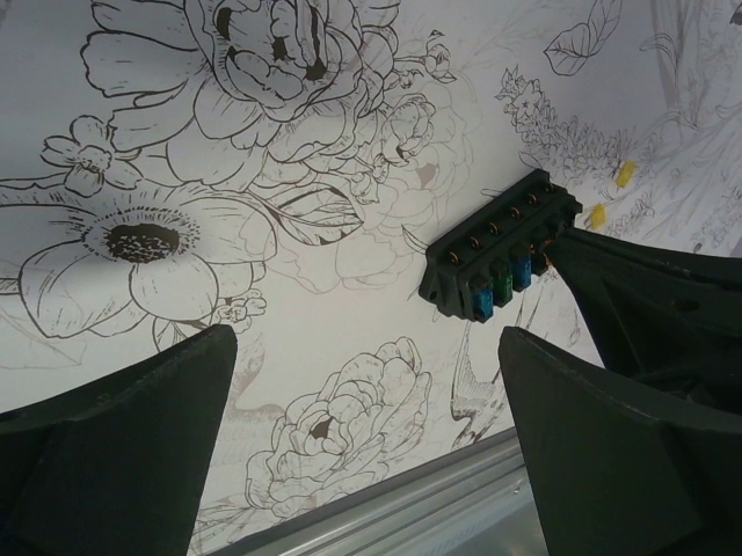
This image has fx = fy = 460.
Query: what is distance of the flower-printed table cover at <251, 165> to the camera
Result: 0.166 metres or so.
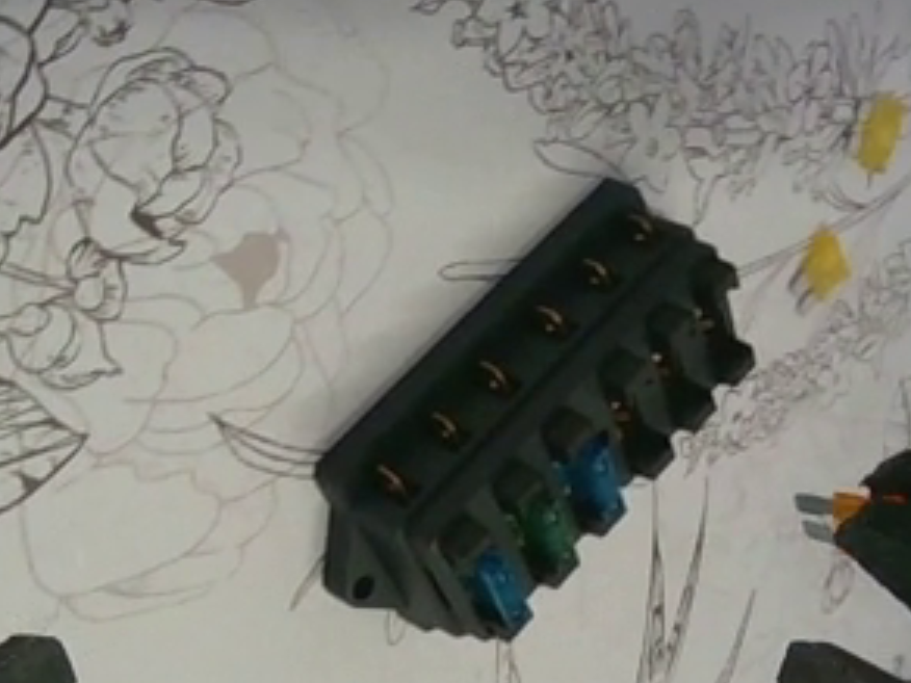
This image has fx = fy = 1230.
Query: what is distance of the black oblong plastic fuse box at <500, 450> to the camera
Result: 0.233 metres or so.
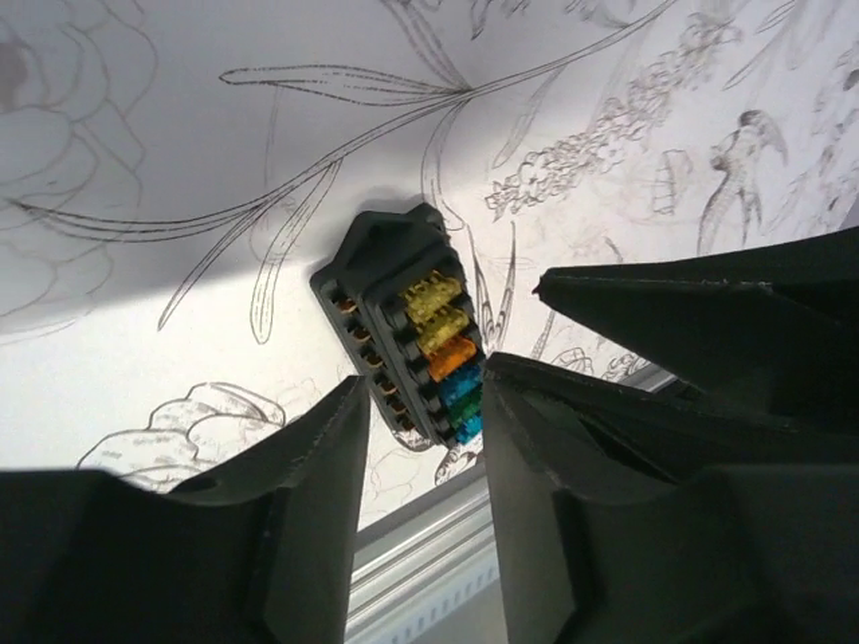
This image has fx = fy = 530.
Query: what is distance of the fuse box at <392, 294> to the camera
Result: 0.166 metres or so.
